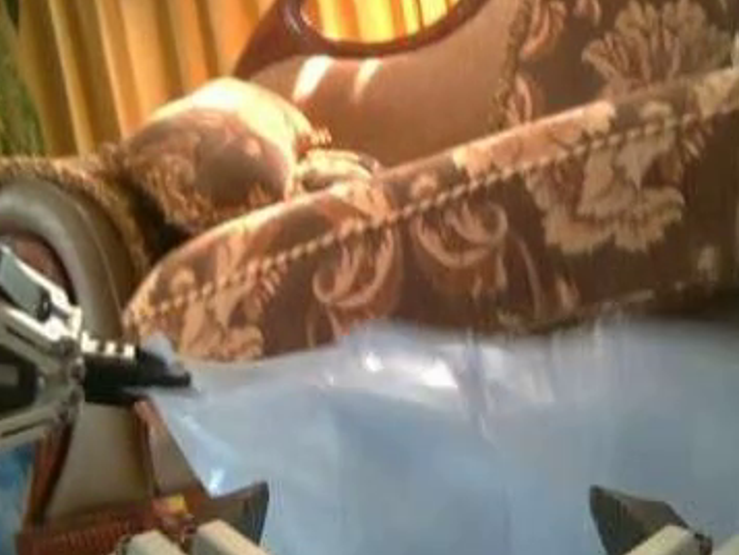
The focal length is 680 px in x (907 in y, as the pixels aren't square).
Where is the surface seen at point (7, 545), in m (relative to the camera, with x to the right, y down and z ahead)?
(-0.700, 0.388, 1.308)

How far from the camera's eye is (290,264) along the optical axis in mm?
988

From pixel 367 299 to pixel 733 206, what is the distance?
0.50 m

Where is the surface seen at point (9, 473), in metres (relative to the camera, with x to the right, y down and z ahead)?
(-0.728, 0.296, 1.370)

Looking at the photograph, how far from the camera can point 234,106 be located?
135.4 cm

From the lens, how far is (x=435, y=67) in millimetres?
1824

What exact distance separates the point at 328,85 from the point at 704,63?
96.0cm

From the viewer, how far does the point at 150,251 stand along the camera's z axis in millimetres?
1169

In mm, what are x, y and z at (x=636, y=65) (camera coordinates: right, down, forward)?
(575, -343, 1428)

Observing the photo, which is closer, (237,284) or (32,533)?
(237,284)

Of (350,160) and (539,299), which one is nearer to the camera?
(539,299)

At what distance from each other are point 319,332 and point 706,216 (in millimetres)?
540

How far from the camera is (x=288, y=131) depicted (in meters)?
1.64

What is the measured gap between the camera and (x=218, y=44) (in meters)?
2.75

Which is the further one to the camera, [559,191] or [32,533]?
[32,533]

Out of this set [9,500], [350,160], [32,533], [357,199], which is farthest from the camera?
[350,160]

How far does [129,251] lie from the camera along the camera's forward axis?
1.14m

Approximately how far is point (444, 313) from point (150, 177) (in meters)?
0.56

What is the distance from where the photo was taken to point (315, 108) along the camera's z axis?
1.86 metres

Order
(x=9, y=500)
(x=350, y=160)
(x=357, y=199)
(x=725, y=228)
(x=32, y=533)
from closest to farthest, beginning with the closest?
(x=725, y=228)
(x=357, y=199)
(x=32, y=533)
(x=9, y=500)
(x=350, y=160)

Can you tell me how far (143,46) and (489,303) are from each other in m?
2.31

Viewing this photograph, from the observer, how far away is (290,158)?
58.19 inches

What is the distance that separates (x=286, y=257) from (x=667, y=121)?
551mm
